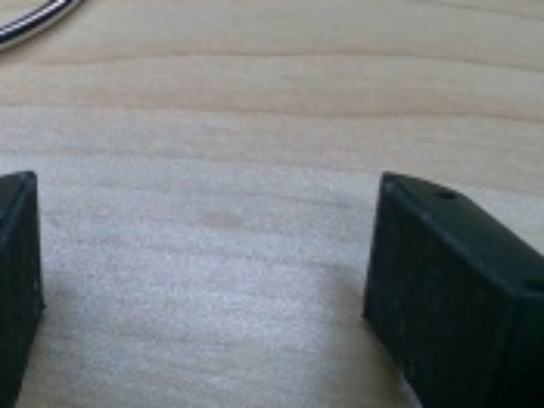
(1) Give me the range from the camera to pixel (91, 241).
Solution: Around 0.112 meters.
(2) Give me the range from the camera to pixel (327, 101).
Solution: Around 0.133 meters.
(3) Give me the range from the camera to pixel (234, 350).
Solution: Around 0.107 meters.
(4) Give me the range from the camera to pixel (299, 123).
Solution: Around 0.130 meters.
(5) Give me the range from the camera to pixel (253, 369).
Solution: Around 0.107 meters.
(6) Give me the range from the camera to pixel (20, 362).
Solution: Around 0.081 meters.
